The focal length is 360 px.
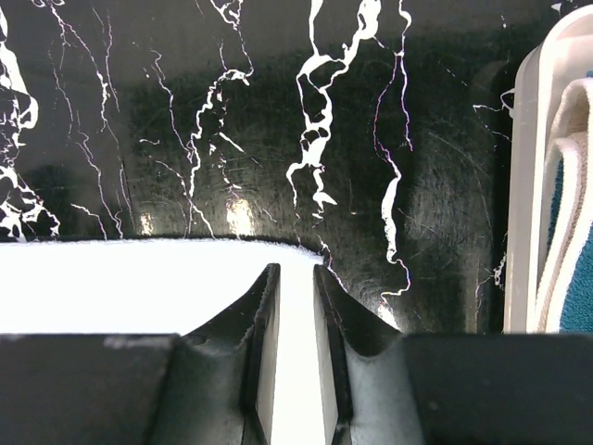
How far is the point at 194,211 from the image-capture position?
0.224 m

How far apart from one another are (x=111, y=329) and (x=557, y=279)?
26.8cm

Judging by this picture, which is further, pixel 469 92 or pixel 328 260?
pixel 328 260

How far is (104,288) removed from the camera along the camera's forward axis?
25.0cm

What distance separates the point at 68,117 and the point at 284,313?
183 mm

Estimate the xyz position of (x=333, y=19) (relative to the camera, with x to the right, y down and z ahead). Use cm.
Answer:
(1.7, -10.6, 18.4)

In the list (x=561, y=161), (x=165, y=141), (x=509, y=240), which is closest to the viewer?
(x=561, y=161)

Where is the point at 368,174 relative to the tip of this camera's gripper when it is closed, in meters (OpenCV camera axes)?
(0.039, -0.048, 0.050)

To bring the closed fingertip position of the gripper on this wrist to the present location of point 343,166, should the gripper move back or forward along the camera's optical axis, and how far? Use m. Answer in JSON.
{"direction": "forward", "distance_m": 0.052}

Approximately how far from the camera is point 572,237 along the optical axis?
139mm

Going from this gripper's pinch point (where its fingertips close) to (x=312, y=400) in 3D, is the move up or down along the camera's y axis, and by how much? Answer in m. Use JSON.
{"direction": "down", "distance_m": 0.096}

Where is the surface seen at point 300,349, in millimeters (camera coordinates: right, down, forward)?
(0, 78, 230)

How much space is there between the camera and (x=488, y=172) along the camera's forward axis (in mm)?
187

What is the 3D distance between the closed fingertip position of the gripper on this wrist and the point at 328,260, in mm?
68

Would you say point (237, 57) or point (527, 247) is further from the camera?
point (237, 57)

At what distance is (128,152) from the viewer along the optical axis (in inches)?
8.79

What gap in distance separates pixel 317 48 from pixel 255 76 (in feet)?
0.120

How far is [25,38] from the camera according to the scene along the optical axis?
0.716 ft

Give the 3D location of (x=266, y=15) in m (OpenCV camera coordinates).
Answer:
(-0.018, -0.111, 0.190)

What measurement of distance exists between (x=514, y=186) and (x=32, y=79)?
28.1cm

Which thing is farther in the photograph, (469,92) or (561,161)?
(469,92)

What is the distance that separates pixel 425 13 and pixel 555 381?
0.191 meters

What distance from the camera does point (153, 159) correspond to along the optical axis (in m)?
0.221

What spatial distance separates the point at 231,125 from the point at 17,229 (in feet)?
0.582

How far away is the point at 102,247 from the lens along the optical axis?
0.242 meters

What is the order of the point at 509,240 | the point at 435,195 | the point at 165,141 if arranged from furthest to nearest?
the point at 165,141 → the point at 435,195 → the point at 509,240

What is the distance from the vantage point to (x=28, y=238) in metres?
0.253
